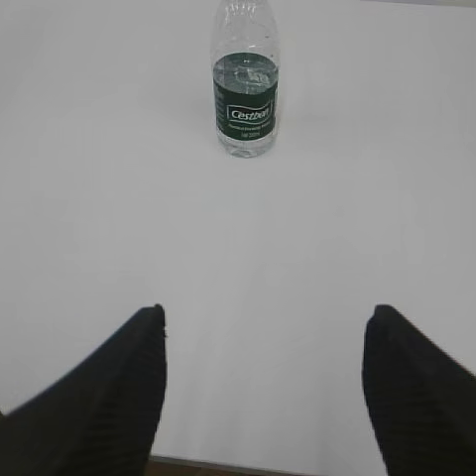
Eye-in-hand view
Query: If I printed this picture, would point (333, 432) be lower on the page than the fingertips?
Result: yes
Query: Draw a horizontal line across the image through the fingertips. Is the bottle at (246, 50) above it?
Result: yes
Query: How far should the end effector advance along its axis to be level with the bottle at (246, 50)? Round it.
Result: 13 inches
